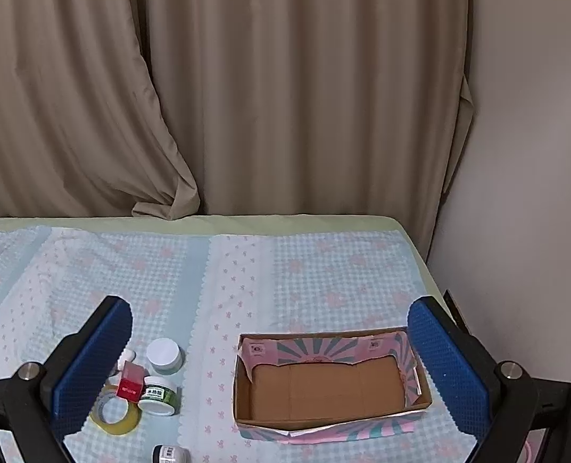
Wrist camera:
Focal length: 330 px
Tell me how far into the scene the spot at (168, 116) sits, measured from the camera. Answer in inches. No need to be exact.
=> 34 inches
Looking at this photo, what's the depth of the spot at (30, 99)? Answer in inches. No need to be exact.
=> 29 inches
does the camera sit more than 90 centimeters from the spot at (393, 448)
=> no
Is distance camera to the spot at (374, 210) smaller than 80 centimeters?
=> no
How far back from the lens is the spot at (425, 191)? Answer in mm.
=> 1028 millimeters
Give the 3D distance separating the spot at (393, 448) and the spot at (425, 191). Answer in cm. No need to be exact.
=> 82 centimeters
